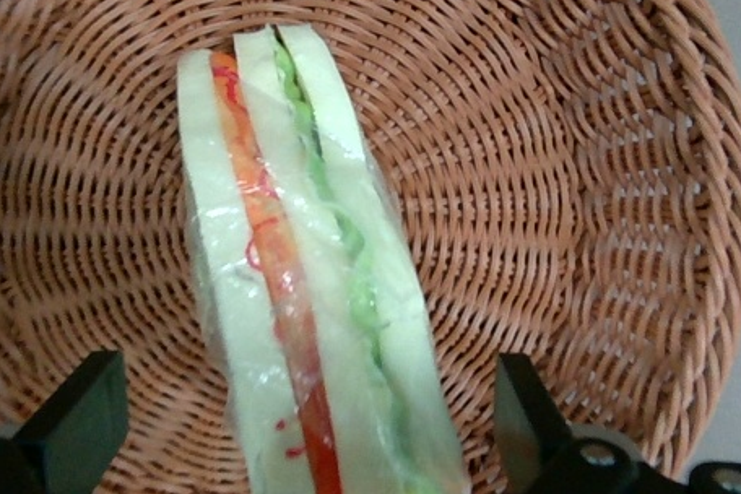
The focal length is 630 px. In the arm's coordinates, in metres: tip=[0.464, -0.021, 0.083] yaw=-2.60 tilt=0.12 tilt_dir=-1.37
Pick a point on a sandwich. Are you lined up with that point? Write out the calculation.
Sandwich: at (299, 304)
Going straight down, the gripper lands at: (315, 368)
Offset right in the image ≈ -0.004 m
Offset up in the image ≈ 0.021 m
Image right, in the arm's axes = (cos(yaw), sin(yaw)) = (cos(-2.60), sin(-2.60)) = (-0.857, -0.516)
Image up, in the arm's axes = (-sin(yaw), cos(yaw)) = (0.516, -0.857)
Move = offset right × image right + offset up × image up = -0.004 × (-0.857, -0.516) + 0.021 × (0.516, -0.857) = (0.014, -0.016) m
New position = tip + move = (0.464, -0.021) + (0.014, -0.016) = (0.478, -0.037) m
Length of the move = √(0.014² + (-0.016)²) = 0.021 m
Lined up (within 0.02 m)? 0.021 ≥ 0.02, so no
